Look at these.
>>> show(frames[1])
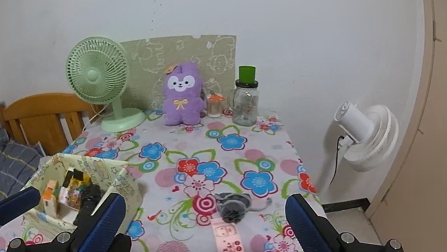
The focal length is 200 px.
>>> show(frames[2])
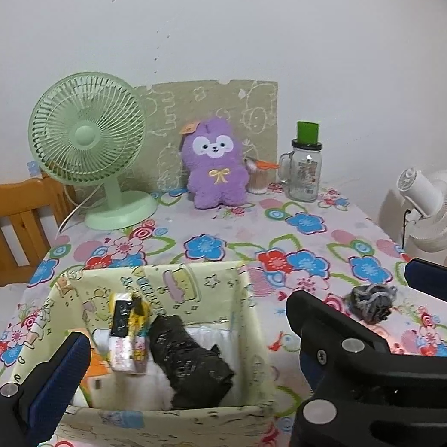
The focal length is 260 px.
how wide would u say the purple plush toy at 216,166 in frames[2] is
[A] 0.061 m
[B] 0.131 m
B
